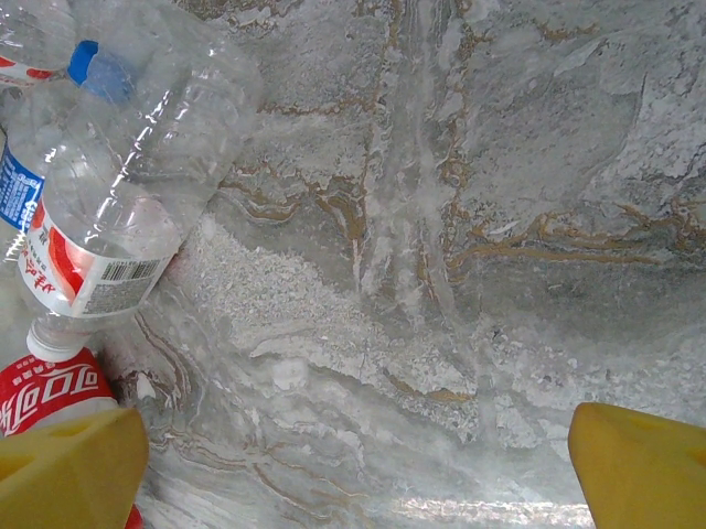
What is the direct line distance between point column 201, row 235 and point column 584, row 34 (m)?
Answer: 0.202m
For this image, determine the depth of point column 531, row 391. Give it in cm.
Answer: 15.1cm
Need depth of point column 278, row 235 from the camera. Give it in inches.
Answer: 8.3in
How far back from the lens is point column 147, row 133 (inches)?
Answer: 7.1in
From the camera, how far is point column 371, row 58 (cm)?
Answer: 17.7cm
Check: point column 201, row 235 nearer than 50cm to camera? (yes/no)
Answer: yes
